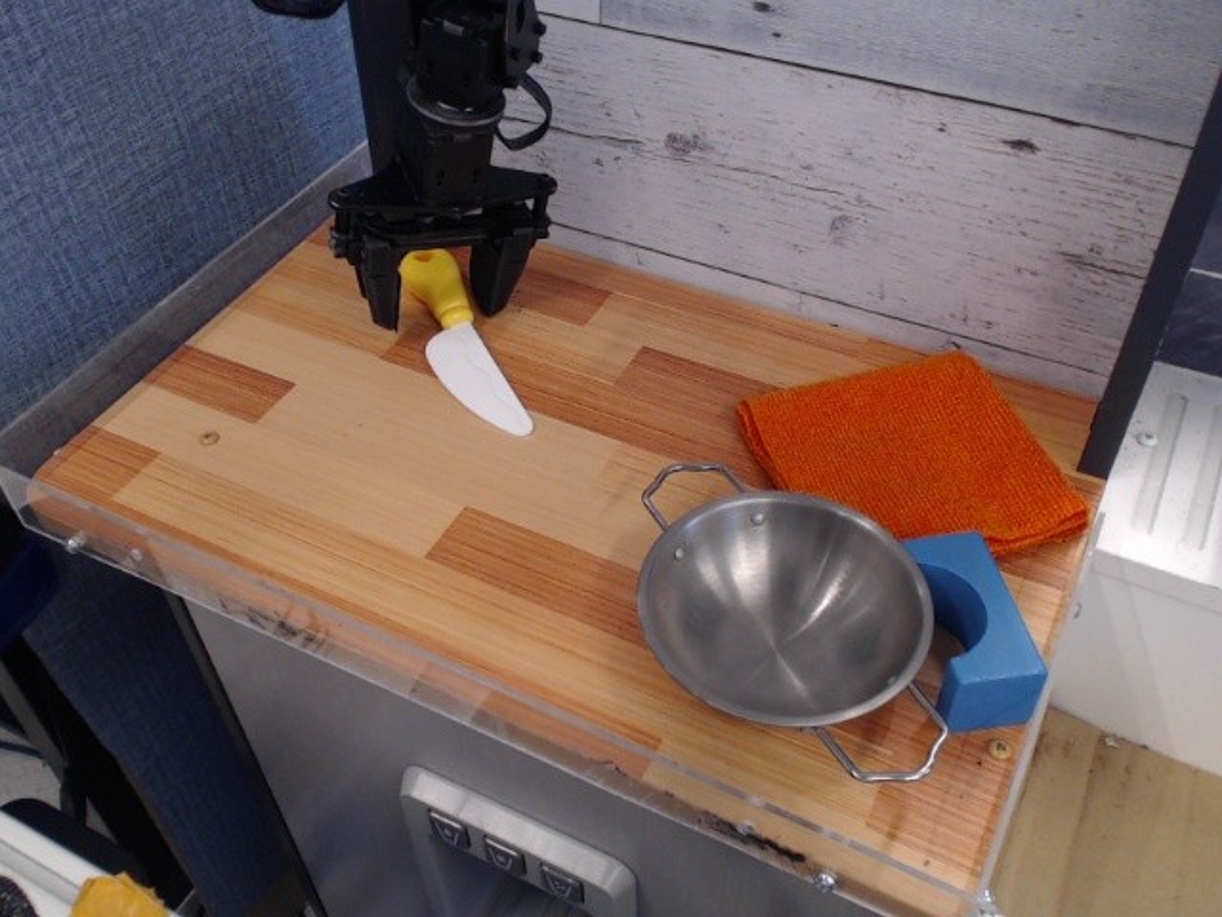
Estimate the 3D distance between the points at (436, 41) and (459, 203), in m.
0.073
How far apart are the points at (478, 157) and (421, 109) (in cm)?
3.4
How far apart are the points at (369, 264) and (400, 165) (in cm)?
4.9
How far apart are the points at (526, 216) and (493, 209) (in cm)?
1.7
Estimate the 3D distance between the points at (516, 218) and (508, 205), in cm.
0.7
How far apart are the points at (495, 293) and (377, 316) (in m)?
0.057
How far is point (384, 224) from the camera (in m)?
0.499
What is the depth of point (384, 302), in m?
0.519
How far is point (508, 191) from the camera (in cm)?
51.3
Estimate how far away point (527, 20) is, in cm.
45.5
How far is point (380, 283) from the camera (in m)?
0.509
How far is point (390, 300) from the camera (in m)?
0.519
